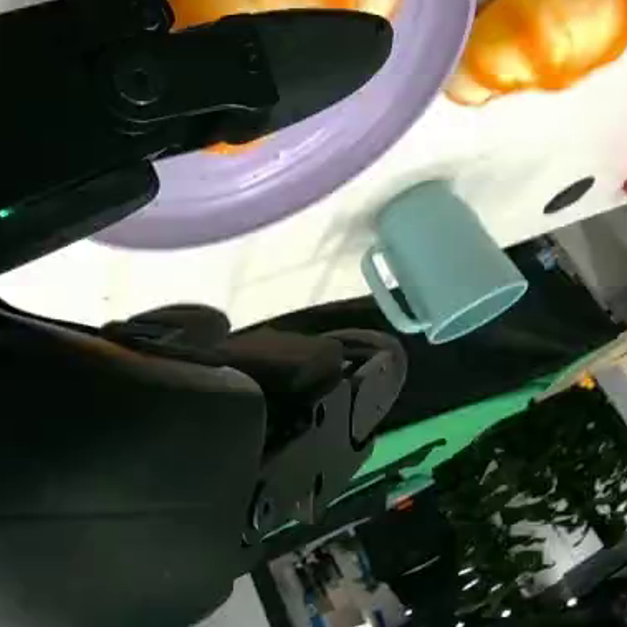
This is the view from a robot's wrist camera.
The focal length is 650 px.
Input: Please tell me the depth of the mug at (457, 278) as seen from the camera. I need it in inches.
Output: 16.7 in
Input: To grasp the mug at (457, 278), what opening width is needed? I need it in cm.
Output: 9.0 cm
